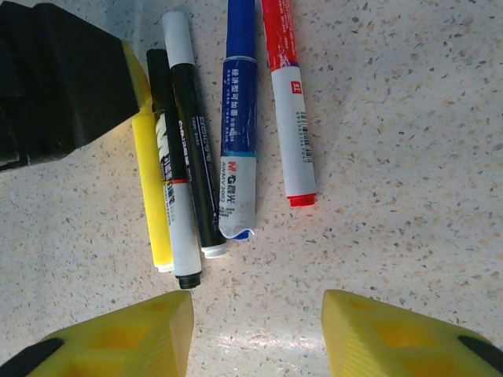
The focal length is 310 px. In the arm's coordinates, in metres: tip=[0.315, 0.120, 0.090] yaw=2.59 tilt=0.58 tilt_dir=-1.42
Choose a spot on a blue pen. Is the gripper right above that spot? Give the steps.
Blue pen: at (238, 161)
Going straight down, the gripper lands at: (314, 251)
Error right in the picture: about -0.033 m
Error up in the picture: about 0.049 m
Picture right, in the arm's axes = (cos(yaw), sin(yaw)) = (cos(2.59), sin(2.59)) = (-0.852, 0.524)
Picture up, in the arm's axes = (-sin(yaw), cos(yaw)) = (-0.524, -0.852)
Move = error right * picture right + error up * picture up = -0.033 * (-0.852, 0.524) + 0.049 * (-0.524, -0.852) = (0.002, -0.059) m
Goal = tip + move = (0.315, 0.120) + (0.002, -0.059) = (0.317, 0.061) m
Distance to move = sqrt(0.002^2 + (-0.059)^2) = 0.059 m
Lined up (within 0.02 m)? 0.059 >= 0.02, so no
